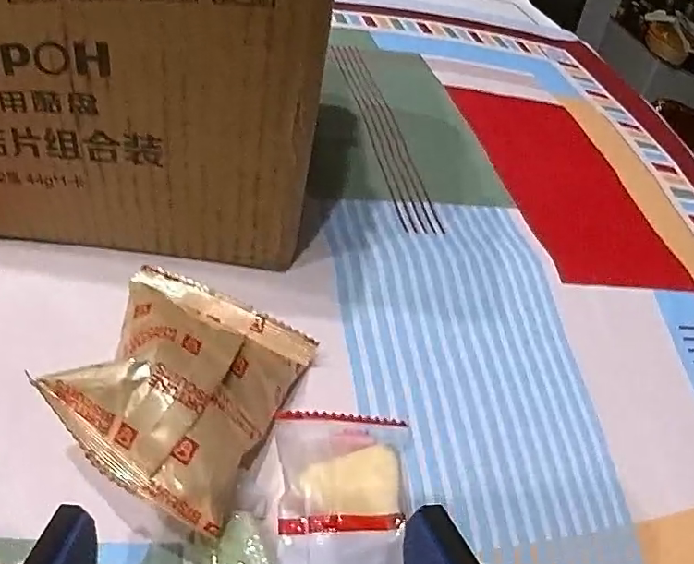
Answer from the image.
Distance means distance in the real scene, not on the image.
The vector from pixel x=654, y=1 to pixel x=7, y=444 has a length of 105.3 inches.
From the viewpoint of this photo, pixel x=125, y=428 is 5.5 inches away.
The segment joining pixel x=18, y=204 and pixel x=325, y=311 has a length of 5.1 inches.
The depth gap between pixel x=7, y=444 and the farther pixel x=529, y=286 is 3.7 inches.
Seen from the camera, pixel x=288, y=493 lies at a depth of 6.3 inches.
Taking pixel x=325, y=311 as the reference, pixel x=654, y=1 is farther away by 69.5 inches.
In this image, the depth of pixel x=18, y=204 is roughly 7.8 inches.
